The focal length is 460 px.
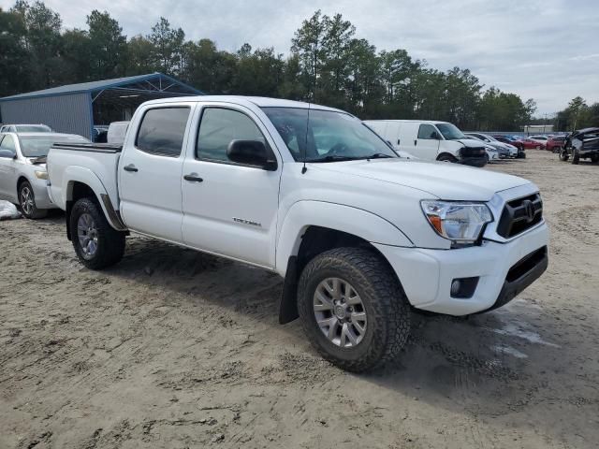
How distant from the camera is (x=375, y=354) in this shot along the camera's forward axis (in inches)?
120

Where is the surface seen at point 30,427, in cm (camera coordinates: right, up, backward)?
(-156, -118, -266)

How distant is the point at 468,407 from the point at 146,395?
80.8 inches

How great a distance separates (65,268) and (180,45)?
249 feet

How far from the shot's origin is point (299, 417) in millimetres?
2775

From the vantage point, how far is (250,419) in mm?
2752

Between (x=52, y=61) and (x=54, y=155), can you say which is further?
(x=52, y=61)

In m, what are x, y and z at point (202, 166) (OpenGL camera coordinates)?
(-0.85, 0.50, -4.04)

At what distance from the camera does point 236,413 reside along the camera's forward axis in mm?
2801

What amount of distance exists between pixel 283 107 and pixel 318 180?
1087 mm

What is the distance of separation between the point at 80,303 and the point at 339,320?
270 centimetres

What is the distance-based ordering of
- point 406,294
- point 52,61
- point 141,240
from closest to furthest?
point 406,294, point 141,240, point 52,61

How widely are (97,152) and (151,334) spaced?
2.34 m

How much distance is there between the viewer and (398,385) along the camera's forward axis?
10.3 feet

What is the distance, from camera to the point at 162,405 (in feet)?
9.43

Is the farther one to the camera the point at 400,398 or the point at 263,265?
the point at 263,265

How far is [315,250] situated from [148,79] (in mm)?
28501

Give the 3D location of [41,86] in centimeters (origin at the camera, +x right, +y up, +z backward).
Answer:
(-3189, 1707, -5700)

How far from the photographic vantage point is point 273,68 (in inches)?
2849

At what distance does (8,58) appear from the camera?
174 feet

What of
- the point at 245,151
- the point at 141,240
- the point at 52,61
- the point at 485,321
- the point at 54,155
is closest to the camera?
the point at 245,151

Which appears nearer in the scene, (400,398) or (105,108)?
(400,398)

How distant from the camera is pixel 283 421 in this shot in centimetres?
274
